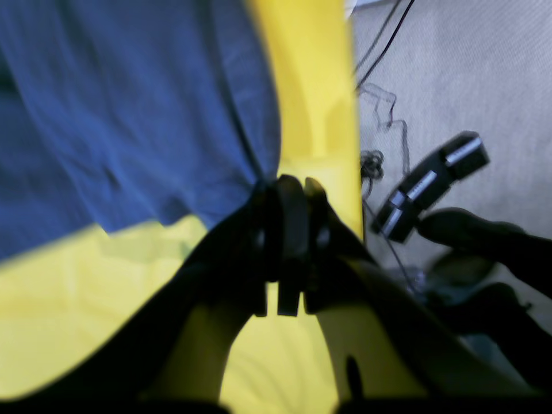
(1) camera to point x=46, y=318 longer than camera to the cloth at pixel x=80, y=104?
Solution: yes
